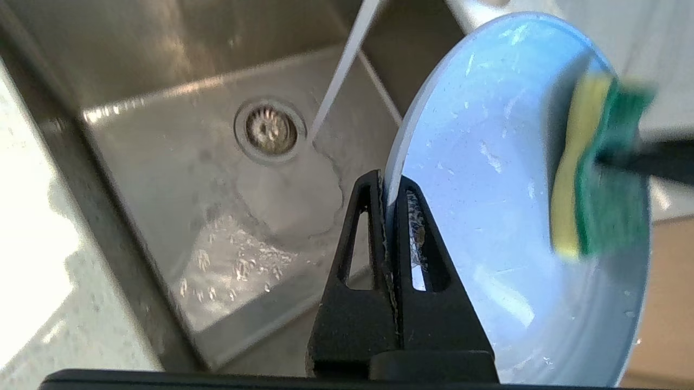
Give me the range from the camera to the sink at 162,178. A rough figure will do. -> Approximately 46 cm
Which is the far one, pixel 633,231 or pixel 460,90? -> Pixel 633,231
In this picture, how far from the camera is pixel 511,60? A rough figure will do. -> Approximately 16 cm
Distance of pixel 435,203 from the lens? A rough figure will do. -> Approximately 16 cm
